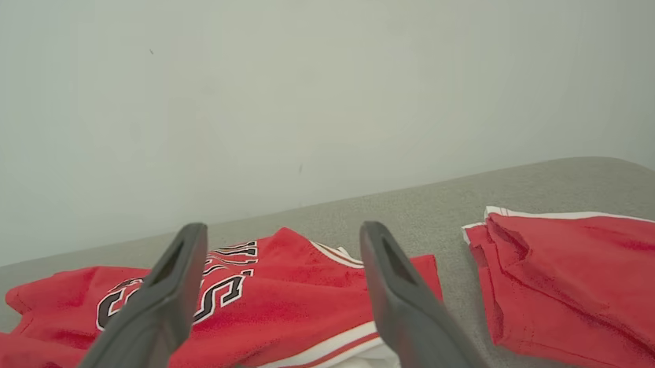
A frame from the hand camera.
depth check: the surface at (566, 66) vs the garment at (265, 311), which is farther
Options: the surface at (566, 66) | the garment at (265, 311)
the surface at (566, 66)
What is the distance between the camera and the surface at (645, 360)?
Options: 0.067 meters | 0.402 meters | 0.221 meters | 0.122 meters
0.221 meters
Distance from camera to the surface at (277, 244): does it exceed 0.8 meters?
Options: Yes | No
No
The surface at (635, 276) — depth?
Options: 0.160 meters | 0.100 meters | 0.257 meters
0.257 meters
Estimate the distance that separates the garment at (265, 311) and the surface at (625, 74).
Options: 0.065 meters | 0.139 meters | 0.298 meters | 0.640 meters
0.640 meters
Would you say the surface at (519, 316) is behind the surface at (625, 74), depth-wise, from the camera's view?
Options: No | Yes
No
